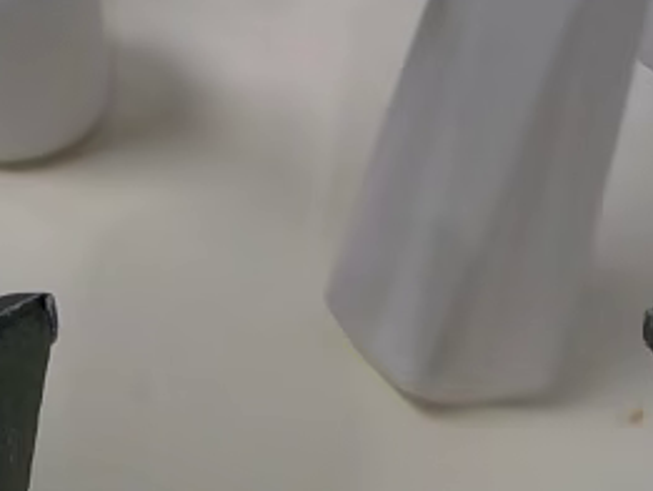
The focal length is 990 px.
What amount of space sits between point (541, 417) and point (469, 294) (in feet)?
0.201

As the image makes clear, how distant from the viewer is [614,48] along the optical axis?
225 millimetres

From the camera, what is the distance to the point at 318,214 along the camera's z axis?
0.346 m

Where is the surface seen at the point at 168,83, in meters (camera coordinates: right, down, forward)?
(-0.062, -0.063, 0.383)

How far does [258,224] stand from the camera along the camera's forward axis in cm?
34.0

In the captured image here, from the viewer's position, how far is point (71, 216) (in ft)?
1.094

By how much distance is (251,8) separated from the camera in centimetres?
42.0

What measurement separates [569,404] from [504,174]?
98 mm

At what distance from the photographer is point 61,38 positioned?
1.027 ft

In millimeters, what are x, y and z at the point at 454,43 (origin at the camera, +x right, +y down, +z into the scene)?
(29, -46, 226)

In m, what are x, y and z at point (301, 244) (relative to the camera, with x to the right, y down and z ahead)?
(-0.009, -0.001, 0.336)

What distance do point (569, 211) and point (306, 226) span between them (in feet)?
0.374

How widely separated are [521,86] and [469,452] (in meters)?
0.116

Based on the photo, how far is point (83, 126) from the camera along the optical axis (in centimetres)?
34.5

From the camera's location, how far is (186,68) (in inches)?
15.35

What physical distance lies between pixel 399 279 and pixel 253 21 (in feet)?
0.605

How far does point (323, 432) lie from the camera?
0.289 meters

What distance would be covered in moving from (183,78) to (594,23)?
0.206 m
